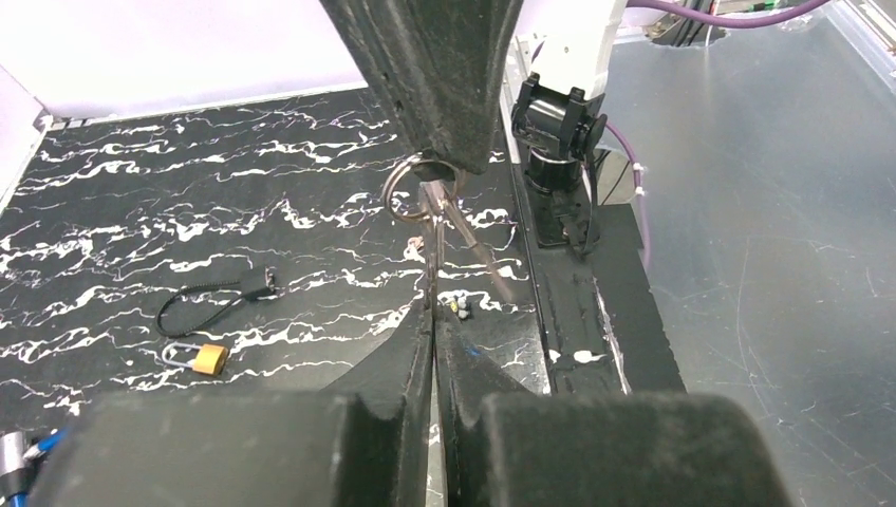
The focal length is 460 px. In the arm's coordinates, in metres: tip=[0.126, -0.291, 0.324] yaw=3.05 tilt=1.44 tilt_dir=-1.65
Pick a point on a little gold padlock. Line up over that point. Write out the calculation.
Little gold padlock: at (206, 363)
Going straight down, the gripper lands at: (464, 461)
Gap right in the picture: about -0.266 m
Gap up in the picture: about 0.094 m
Picture right, in the arm's axes = (cos(yaw), sin(yaw)) = (cos(3.05), sin(3.05)) = (-0.996, 0.091)
Picture up, in the arm's axes = (-sin(yaw), cos(yaw)) = (-0.091, -0.996)
Move = gap right * picture right + gap up * picture up = -0.266 * (-0.996, 0.091) + 0.094 * (-0.091, -0.996) = (0.256, -0.118) m
New position = tip + move = (0.126, -0.291) + (0.256, -0.118) = (0.382, -0.409) m
Distance to move = sqrt(0.256^2 + (-0.118)^2) = 0.282 m
Lined up to begin with (within 0.02 m)? 0.282 >= 0.02, so no
